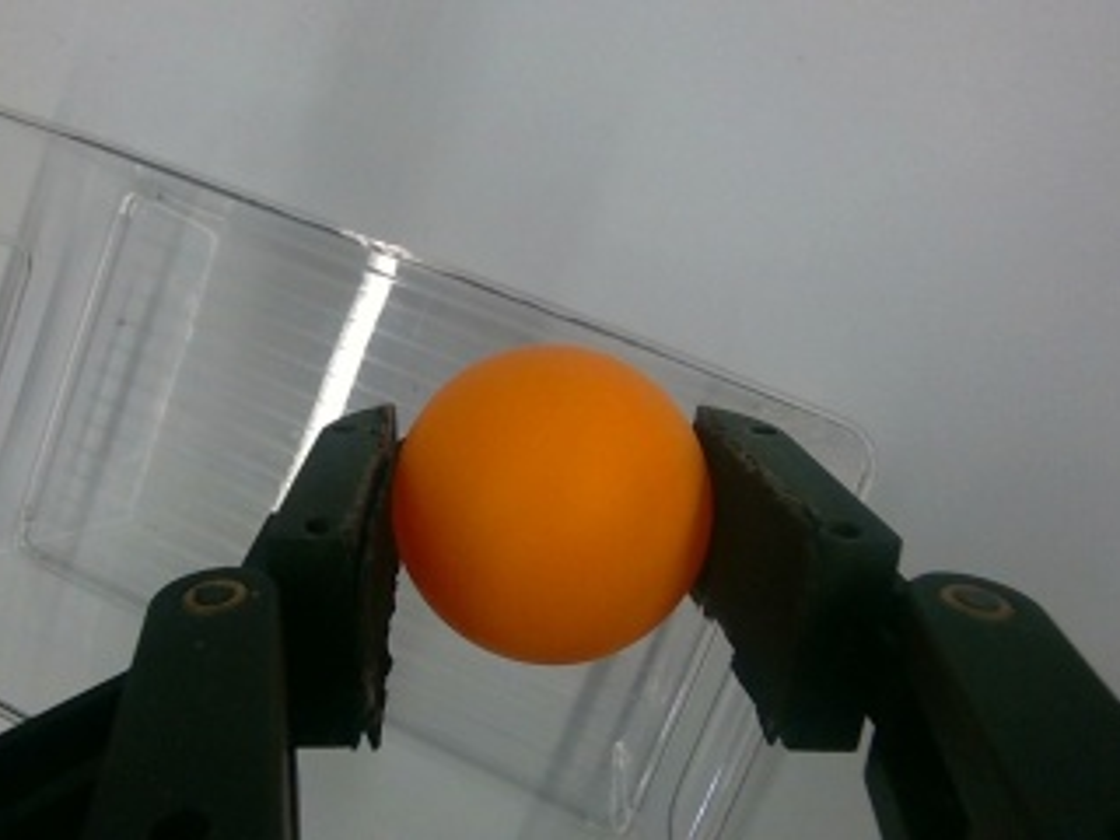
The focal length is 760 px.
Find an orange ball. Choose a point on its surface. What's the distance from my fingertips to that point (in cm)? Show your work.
Where the fingertips would meet: at (544, 470), depth: about 11.4 cm
Orange ball: at (547, 481), depth: about 7.7 cm
Ahead = object depth - fingertip depth = 7.7 - 11.4 = -3.7 cm
Right of the fingertips: about -0.3 cm
Down from the fingertips: about -0.1 cm
Distance = sqrt(ahead^2 + right^2 + down^2) = sqrt((-3.7)^2 + (-0.3)^2 + (-0.1)^2) = 3.7 cm
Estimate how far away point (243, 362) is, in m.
0.284
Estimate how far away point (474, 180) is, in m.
0.264
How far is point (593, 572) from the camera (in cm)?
7.6
